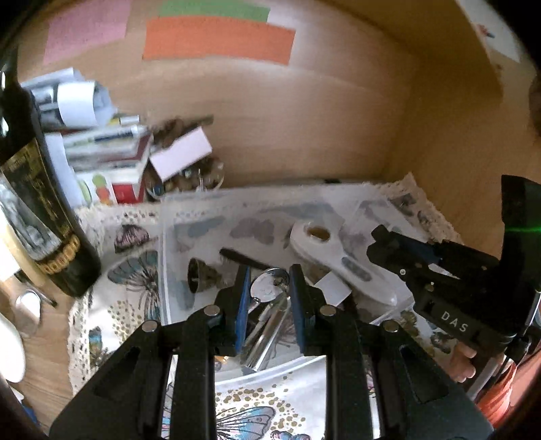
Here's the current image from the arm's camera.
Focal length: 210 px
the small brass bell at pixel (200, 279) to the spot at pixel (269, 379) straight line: 10.6 centimeters
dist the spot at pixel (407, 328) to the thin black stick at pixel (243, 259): 21.0 centimeters
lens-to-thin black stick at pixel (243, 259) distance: 21.5 centimeters
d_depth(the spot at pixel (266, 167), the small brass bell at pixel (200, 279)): 18.5 centimeters
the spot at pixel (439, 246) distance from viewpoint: 14.5 centimeters
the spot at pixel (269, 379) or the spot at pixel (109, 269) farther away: the spot at pixel (109, 269)
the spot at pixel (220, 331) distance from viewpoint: 7.4 centimeters
